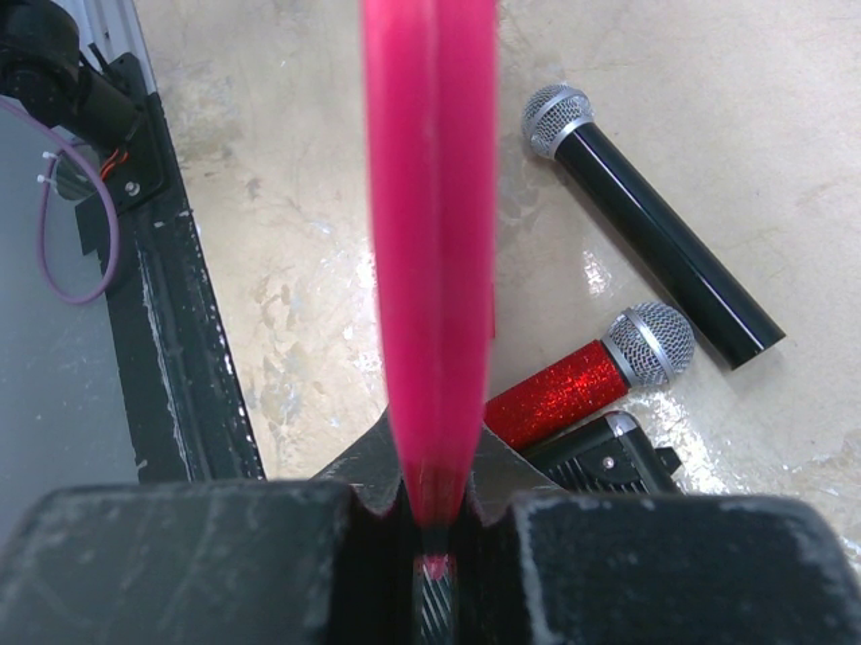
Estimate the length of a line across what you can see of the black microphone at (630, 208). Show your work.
Real size ≈ 22.1 cm
Opposite edges: (536, 95), (754, 355)
Apparent size = √((754 − 536)² + (355 − 95)²) = 339 px
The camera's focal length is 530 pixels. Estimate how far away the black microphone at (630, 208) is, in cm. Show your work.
Depth = focal length × real size / apparent size = 530 × 22.1 / 339 = 34.6 cm
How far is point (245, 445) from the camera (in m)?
0.423
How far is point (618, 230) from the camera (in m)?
0.353
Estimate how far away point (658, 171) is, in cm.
37.1
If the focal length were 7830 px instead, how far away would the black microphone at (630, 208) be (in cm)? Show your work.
Depth = focal length × real size / apparent size = 7830 × 22.1 / 339 = 510.5 cm
